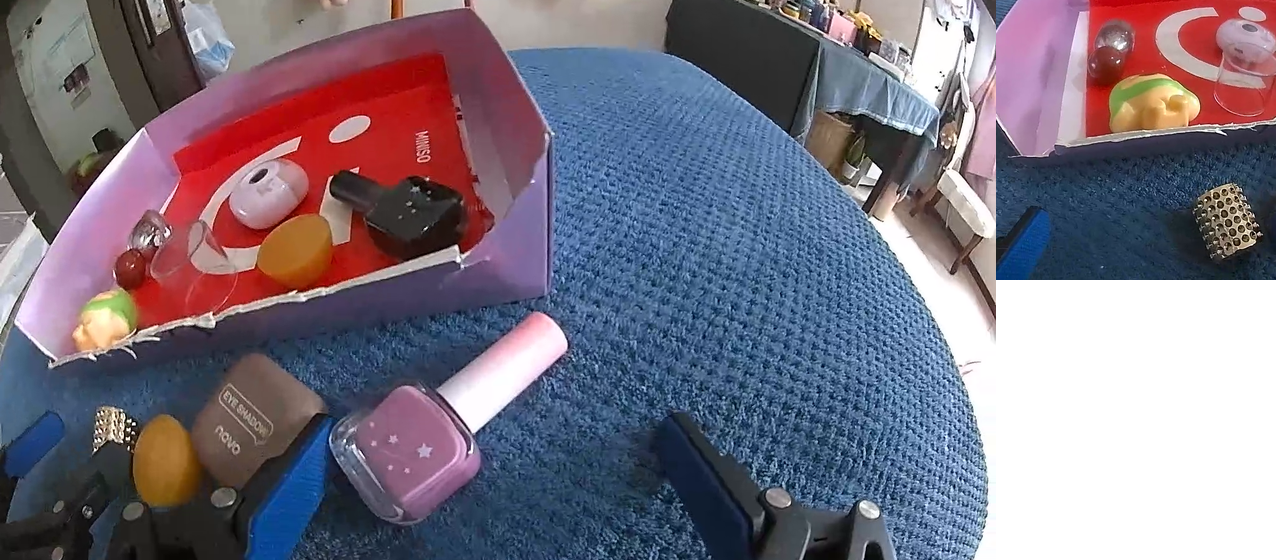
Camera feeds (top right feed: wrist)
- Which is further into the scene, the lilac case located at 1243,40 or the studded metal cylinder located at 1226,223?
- The lilac case
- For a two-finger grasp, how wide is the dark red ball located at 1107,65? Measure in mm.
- 25 mm
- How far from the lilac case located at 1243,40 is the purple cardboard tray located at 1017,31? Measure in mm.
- 163 mm
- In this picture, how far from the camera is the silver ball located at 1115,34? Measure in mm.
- 187 mm
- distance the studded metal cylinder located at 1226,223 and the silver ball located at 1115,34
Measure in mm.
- 151 mm
